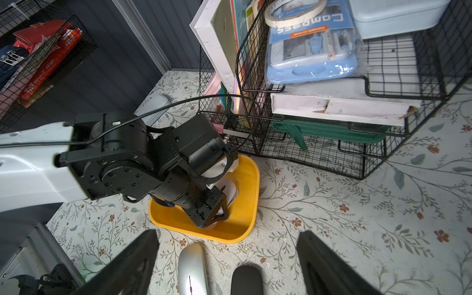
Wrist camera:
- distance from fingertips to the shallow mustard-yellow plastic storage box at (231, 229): 26 cm
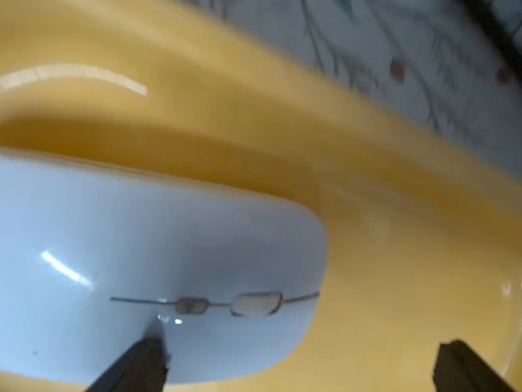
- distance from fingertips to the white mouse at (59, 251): 7 cm
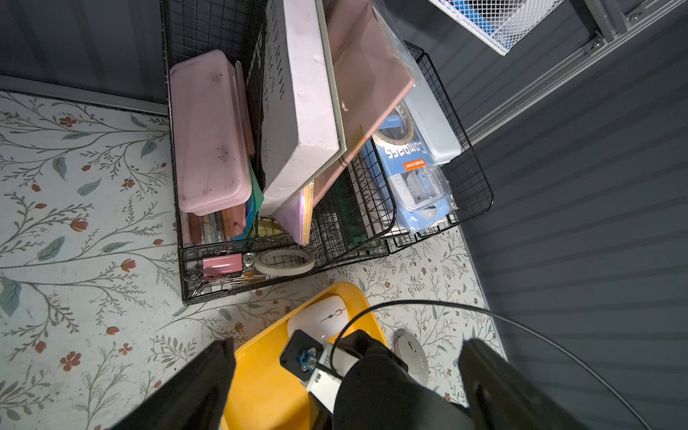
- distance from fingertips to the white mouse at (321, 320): 31 cm
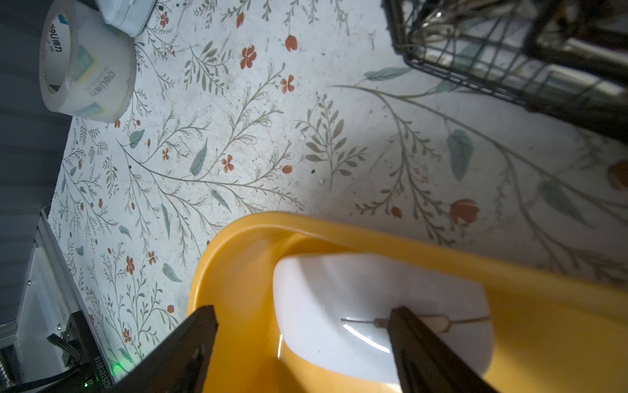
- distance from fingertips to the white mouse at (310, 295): 2 cm
